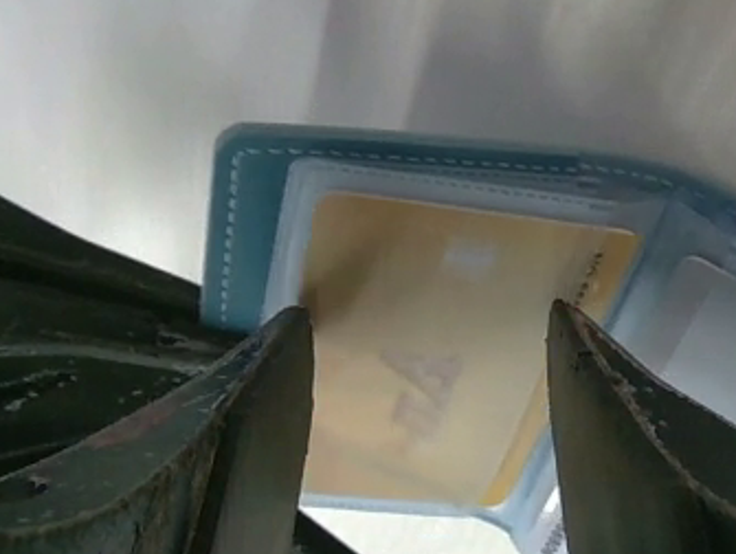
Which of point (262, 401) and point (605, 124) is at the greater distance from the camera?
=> point (605, 124)
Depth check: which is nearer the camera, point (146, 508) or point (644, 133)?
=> point (146, 508)
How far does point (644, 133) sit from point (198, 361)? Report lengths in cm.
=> ~8.6 centimeters
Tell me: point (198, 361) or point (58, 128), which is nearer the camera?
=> point (198, 361)
